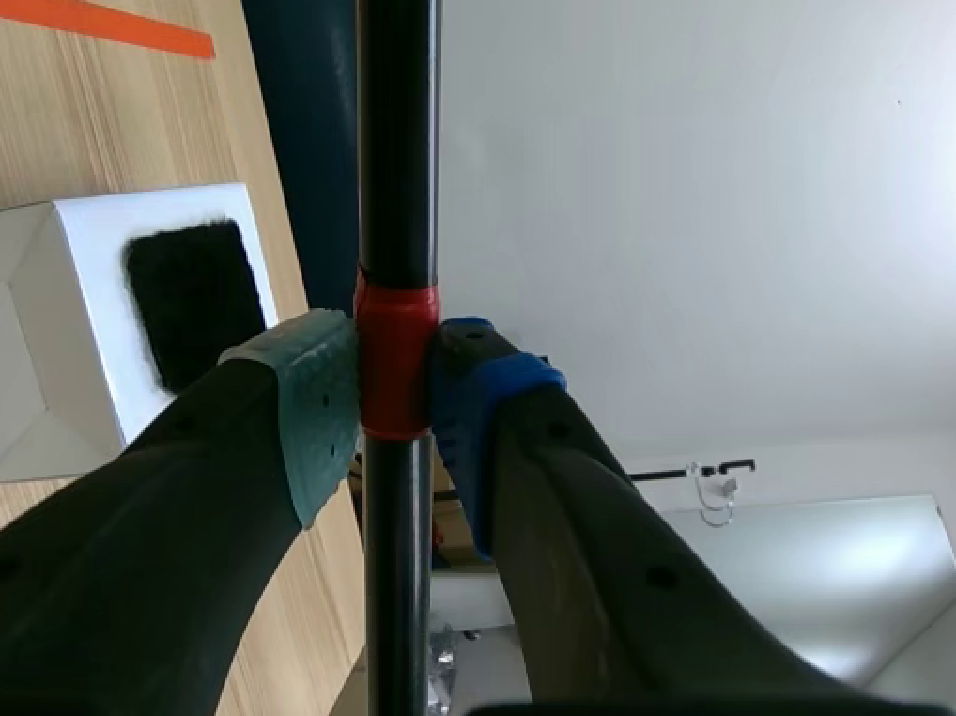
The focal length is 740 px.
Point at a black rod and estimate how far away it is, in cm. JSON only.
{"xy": [395, 463], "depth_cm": 11.8}
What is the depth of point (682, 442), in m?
2.356
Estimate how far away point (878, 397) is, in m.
2.139
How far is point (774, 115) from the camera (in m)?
1.507
